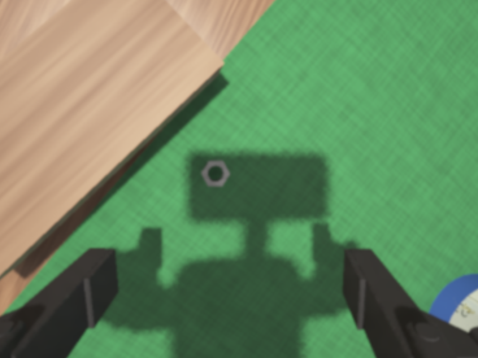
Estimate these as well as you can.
| TCP centering move for the surface at (222, 1) | Left 0.4in, up 4.2in. |
| the block left/right of gripper | Left. |
| hand lateral shift for the nut | Left 0.5in. |
